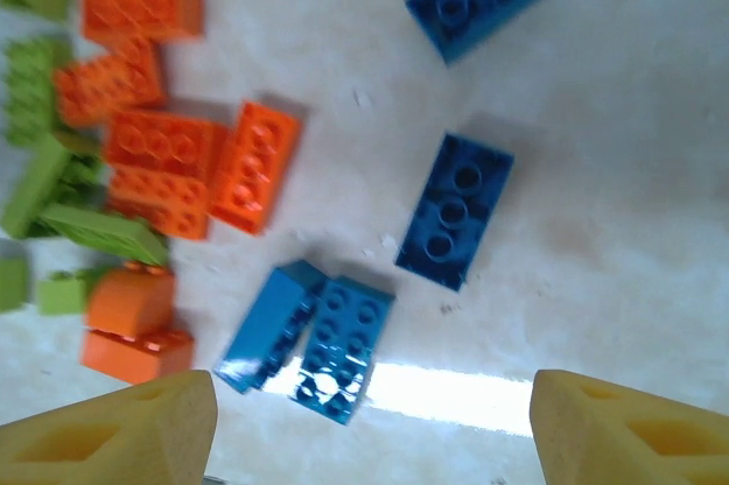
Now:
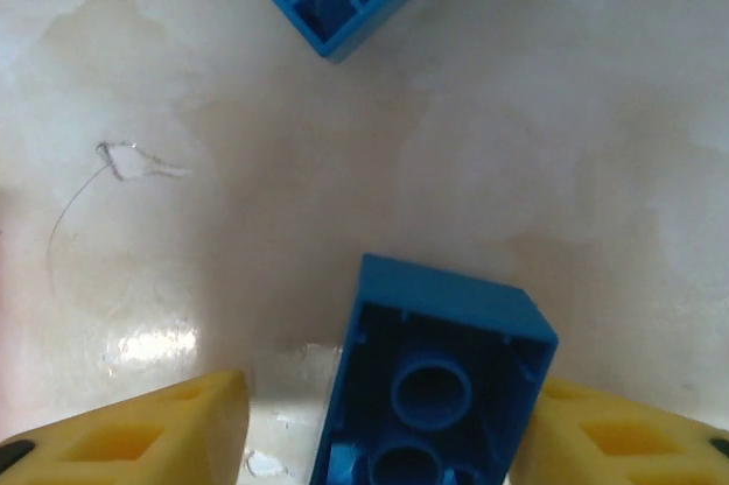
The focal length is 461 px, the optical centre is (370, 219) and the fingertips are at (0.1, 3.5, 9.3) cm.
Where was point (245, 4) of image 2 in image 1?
[418, 47]
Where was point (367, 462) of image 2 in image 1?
[438, 209]
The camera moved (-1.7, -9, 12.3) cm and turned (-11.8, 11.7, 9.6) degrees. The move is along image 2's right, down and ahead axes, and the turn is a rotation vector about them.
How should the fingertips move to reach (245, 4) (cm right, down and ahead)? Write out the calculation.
In image 1: (418, 47)
Lens distortion: small
Corrected for the turn = (418, 47) rotated by (11.8, -11.7, -9.6) degrees = (282, -72)
Shift in y = -72 − 4 = -76 px
Pixels from centre = -72 − 219 = -291 px
Depth = (focal length × move down − pixels from centre × move ahead) ÷ shift = (461 × (-9) − (-291) × 12.3) ÷ (-76) = (-4149 − (-3579.3)) ÷ (-76) = -569.7 ÷ (-76) = 7.5 cm
Right of the camera = (x − centre x) × depth ÷ focal length = (245 − 370) × 7.5 ÷ 461 = -2.0 cm
Down from the camera = (y − centre y) × depth ÷ focal length = (4 − 219) × 7.5 ÷ 461 = -3.5 cm
Offset = (right, down, depth) − fingertips = (-2.0, -3.5, 7.5) − (0.1, 3.5, 9.3) = (-2.1, -7.0, -1.8) cm
Between the fingers? no
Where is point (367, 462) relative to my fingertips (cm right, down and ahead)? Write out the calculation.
In image 1: (438, 209)
Lens distortion: small
Corrected for the turn = (438, 209) rotated by (11.8, -11.7, -9.6) degrees = (333, 109)
Shift in y = 109 − 462 = -353 px
Pixels from centre = 109 − 219 = -110 px
Depth = (focal length × move down − pixels from centre × move ahead) ÷ shift = (461 × (-9) − (-110) × 12.3) ÷ (-353) = (-4149 − (-1353)) ÷ (-353) = -2796 ÷ (-353) = 7.9 cm
Right of the camera = (x − centre x) × depth ÷ focal length = (367 − 370) × 7.9 ÷ 461 = -0.1 cm
Down from the camera = (y − centre y) × depth ÷ focal length = (462 − 219) × 7.9 ÷ 461 = 4.2 cm
Offset = (right, down, depth) − fingertips = (-0.1, 4.2, 7.9) − (0.1, 3.5, 9.3) = (-0.2, 0.7, -1.4) cm
Between the fingers? yes
